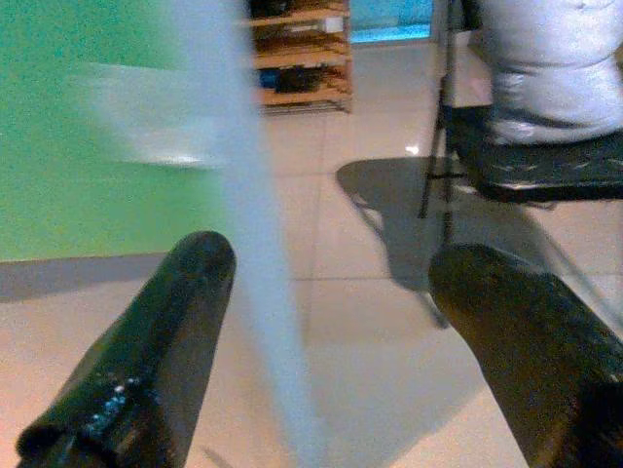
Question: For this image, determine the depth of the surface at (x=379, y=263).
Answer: about 1023 mm

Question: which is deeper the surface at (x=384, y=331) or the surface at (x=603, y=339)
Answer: the surface at (x=384, y=331)

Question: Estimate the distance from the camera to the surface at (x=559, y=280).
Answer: about 74 mm

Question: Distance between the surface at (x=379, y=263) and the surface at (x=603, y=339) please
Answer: about 974 mm

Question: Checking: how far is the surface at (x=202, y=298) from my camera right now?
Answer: about 75 mm

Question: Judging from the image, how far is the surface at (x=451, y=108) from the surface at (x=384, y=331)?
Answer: about 503 mm

